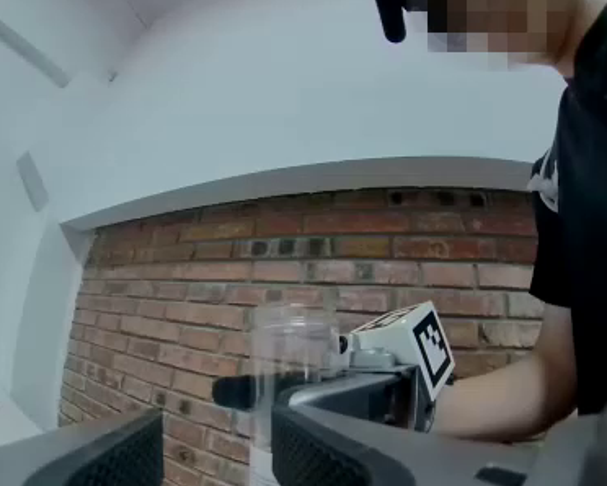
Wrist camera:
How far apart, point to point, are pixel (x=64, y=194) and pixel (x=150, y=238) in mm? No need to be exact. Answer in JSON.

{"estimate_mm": 405}

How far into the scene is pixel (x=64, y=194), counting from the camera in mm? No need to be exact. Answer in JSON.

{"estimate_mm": 621}

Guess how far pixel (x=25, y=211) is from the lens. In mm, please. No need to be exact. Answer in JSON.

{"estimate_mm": 575}

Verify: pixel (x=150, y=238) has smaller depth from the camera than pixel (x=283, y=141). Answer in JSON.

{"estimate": false}

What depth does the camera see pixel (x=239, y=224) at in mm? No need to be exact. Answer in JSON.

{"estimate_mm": 639}

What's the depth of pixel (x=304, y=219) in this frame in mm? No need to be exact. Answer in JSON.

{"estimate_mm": 612}

